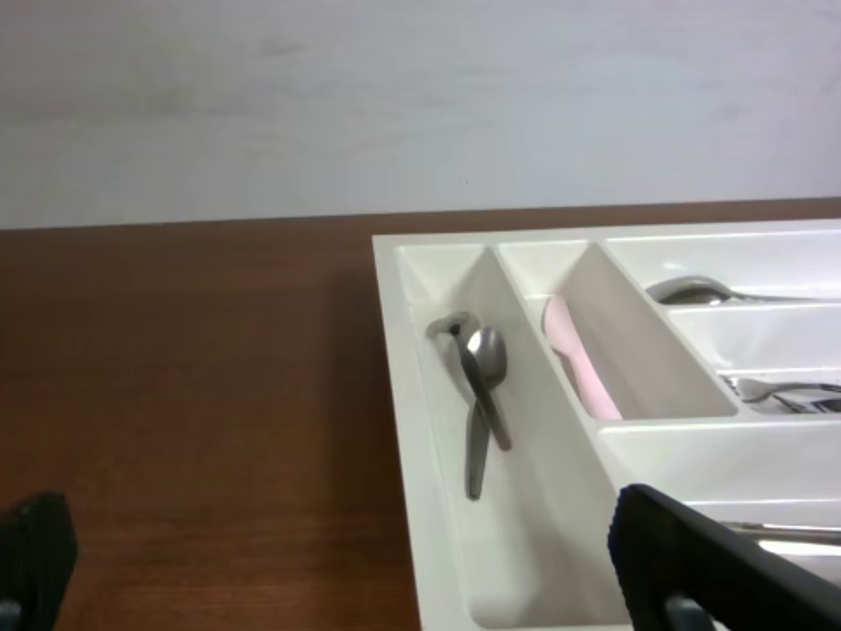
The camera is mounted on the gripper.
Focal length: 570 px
the tray at (763, 465) lateral side relative to the gripper: right
L/R of the metal spoon at (689, 290) w.r.t. gripper: right
end effector approach offset of the tray at (763, 465): 15.1cm
